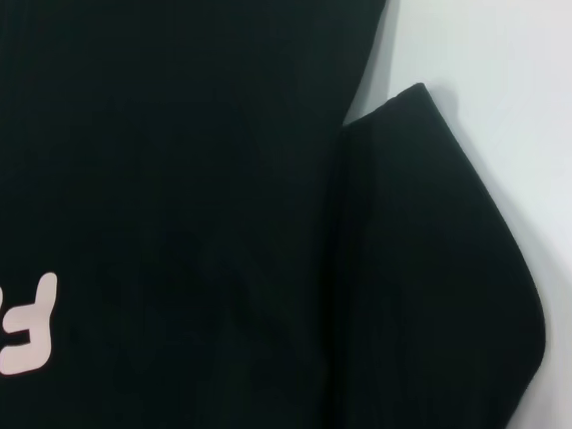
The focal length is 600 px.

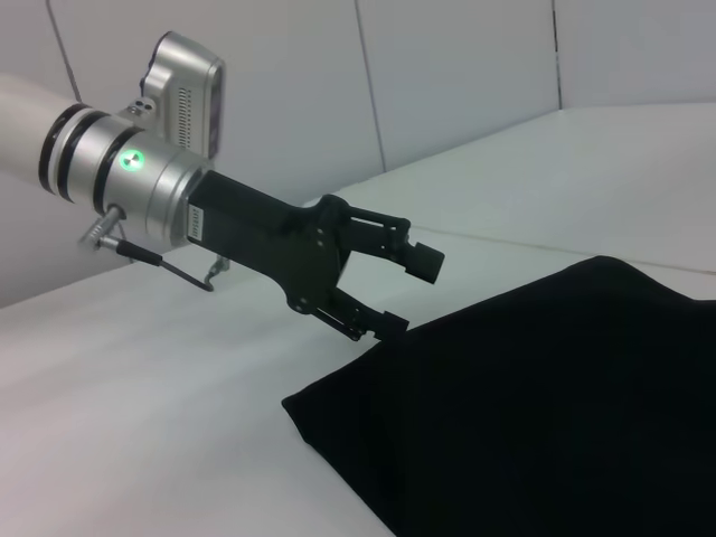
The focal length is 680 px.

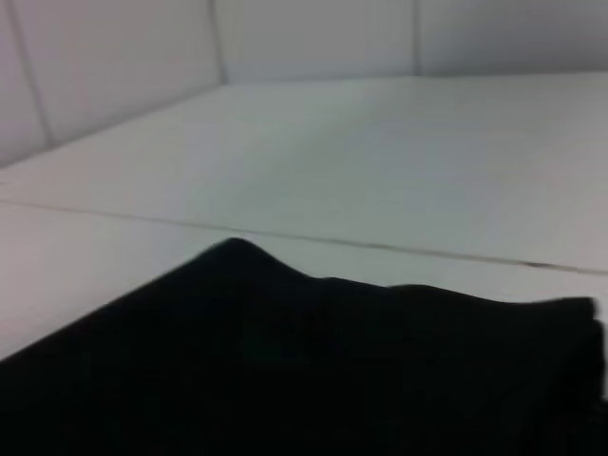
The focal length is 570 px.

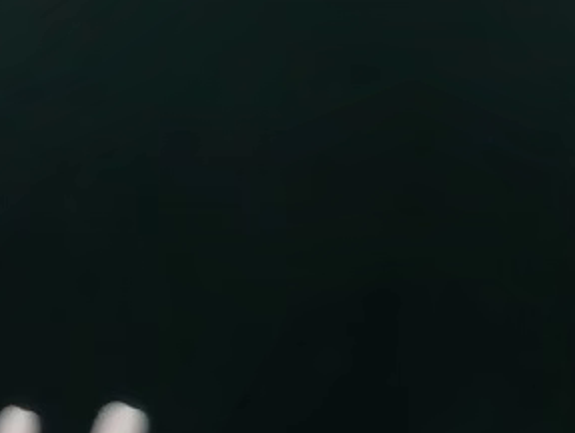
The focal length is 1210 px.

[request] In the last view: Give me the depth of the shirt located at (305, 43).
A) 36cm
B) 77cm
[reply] A) 36cm
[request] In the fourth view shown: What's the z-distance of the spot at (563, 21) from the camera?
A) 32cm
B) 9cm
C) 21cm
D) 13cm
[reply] A) 32cm
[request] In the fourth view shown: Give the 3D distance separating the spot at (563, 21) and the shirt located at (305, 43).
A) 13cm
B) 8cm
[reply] B) 8cm
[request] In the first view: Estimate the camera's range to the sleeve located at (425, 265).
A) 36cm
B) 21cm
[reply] B) 21cm
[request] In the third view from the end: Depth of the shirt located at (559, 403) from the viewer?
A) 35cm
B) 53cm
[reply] A) 35cm
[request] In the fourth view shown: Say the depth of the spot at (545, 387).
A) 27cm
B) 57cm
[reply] A) 27cm
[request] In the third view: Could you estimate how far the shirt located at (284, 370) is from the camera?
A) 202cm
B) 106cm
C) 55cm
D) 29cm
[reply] D) 29cm
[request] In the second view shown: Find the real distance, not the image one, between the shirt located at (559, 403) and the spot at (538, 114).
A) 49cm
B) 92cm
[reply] B) 92cm
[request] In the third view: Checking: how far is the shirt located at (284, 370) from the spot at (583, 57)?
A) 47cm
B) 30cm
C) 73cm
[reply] C) 73cm
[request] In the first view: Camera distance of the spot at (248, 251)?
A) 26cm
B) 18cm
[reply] A) 26cm
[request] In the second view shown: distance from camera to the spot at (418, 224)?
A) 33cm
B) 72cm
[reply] B) 72cm
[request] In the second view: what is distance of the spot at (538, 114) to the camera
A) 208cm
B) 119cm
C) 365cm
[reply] B) 119cm
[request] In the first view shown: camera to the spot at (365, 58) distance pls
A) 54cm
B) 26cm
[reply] B) 26cm
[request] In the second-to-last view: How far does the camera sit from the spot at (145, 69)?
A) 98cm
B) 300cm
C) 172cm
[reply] A) 98cm
